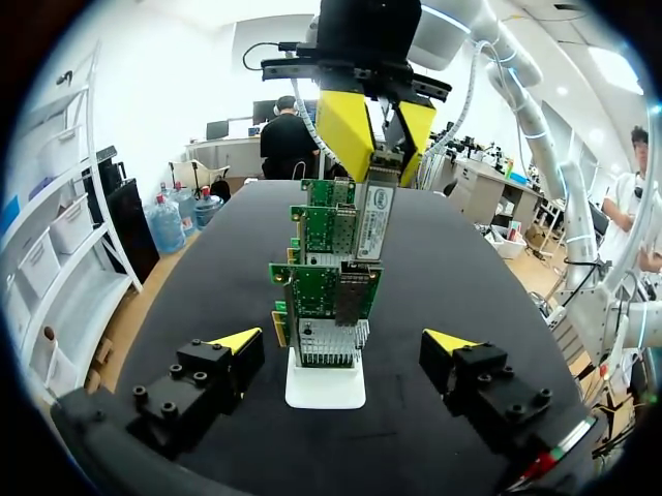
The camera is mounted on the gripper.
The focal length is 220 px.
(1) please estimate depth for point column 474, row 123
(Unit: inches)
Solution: 89.9 inches
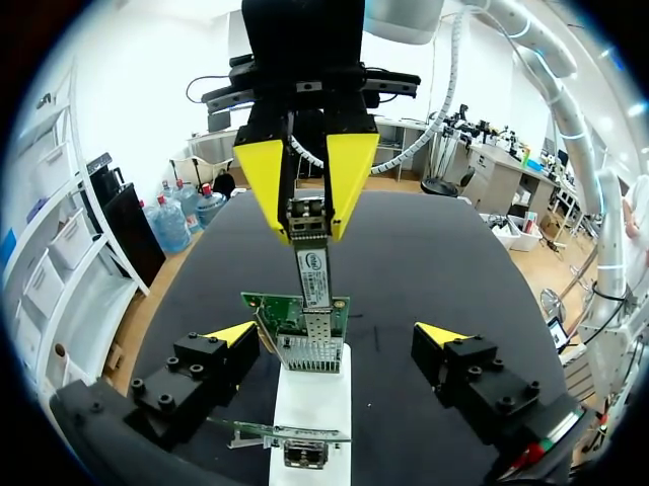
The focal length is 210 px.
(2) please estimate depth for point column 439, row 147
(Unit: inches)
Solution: 79.7 inches
